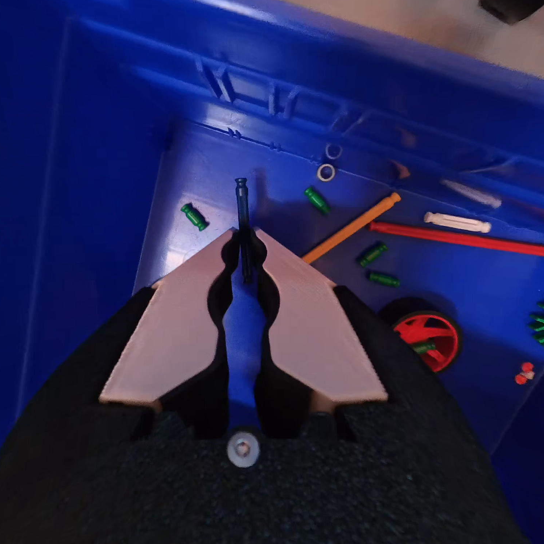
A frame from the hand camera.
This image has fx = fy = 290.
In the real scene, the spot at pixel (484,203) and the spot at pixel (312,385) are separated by 14 centimetres, point to point.
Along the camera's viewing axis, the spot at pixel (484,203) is 15 centimetres out.
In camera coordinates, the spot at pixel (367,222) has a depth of 17 centimetres.
